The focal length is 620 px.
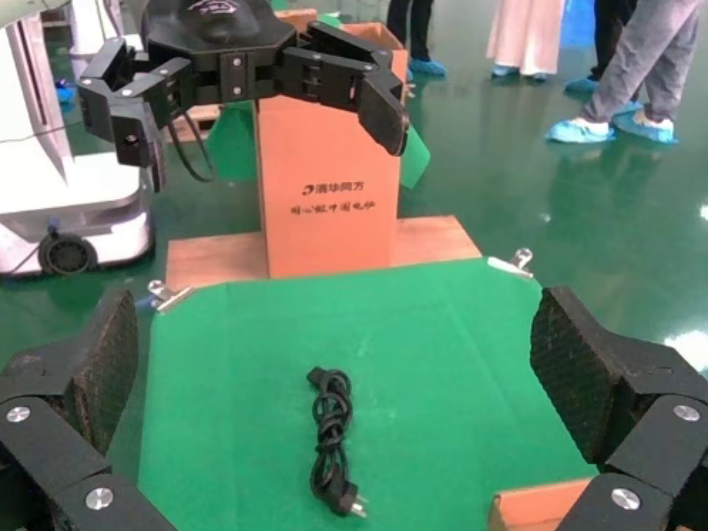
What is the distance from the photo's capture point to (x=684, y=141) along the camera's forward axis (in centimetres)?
324.6

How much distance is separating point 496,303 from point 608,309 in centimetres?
129.3

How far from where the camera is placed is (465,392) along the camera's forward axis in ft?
2.66

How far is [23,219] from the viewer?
2.08 meters

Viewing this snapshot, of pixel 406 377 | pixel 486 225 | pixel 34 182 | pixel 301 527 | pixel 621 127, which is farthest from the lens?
pixel 621 127

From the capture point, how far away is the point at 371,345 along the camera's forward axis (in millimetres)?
893

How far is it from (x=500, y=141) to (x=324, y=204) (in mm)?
1551

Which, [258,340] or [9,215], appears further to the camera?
[9,215]

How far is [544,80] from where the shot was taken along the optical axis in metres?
4.05

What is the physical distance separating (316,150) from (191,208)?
964 mm

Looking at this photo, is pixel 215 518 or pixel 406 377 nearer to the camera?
pixel 215 518

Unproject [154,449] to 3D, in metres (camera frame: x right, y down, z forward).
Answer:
(-0.240, 0.220, 0.721)

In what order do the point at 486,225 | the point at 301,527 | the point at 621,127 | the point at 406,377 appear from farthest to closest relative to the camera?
1. the point at 621,127
2. the point at 486,225
3. the point at 406,377
4. the point at 301,527

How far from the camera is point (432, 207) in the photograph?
271.6 centimetres

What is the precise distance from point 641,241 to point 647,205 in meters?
0.30

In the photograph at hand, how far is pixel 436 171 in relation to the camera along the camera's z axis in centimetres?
299.8

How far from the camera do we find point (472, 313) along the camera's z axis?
96.3 centimetres

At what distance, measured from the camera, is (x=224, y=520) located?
63.6cm

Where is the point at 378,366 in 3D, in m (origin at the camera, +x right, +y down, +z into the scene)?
(0.031, 0.139, 0.855)

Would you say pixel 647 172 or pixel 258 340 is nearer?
pixel 258 340

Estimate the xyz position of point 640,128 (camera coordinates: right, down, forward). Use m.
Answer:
(1.402, -0.674, 3.207)

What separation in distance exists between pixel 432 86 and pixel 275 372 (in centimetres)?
347.1

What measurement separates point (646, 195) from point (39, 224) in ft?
8.05
